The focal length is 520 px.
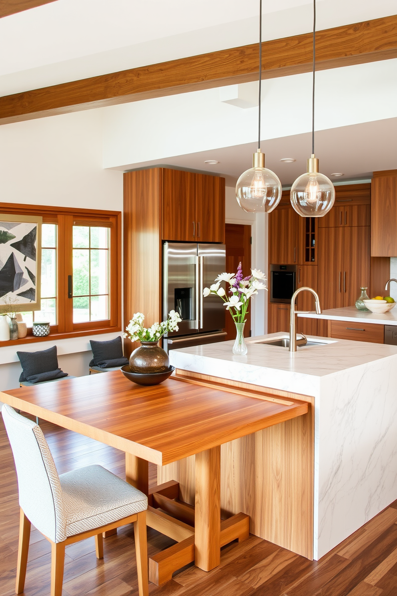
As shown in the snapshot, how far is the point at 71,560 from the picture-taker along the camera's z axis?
2.46 m

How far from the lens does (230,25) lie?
2.60 m

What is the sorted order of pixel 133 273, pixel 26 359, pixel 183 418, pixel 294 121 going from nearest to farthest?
pixel 183 418 → pixel 294 121 → pixel 26 359 → pixel 133 273

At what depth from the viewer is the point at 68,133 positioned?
5211 millimetres

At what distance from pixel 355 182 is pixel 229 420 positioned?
489 cm

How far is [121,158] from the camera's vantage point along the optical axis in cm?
531

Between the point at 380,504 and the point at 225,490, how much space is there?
3.00ft

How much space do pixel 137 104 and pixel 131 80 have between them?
1943mm

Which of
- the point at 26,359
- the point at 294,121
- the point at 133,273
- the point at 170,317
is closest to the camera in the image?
the point at 170,317

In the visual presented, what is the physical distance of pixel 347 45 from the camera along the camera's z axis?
2570 millimetres

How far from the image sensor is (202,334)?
584 cm

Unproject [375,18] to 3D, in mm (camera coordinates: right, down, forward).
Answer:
(832, -1312, 2463)

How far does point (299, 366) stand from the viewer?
267 cm

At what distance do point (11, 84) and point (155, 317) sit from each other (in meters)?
2.62

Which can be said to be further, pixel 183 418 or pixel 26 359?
pixel 26 359

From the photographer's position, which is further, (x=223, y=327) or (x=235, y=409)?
(x=223, y=327)

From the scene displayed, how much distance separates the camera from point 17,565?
2348 millimetres

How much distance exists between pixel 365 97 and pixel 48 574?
3.38 meters

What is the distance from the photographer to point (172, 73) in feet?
10.1

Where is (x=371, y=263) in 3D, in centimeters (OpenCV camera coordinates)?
(201, -40, 610)

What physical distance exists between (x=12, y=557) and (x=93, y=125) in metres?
4.23

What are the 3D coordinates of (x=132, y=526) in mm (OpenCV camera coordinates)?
(-356, 1224, 2814)

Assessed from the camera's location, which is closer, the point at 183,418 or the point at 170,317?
the point at 183,418
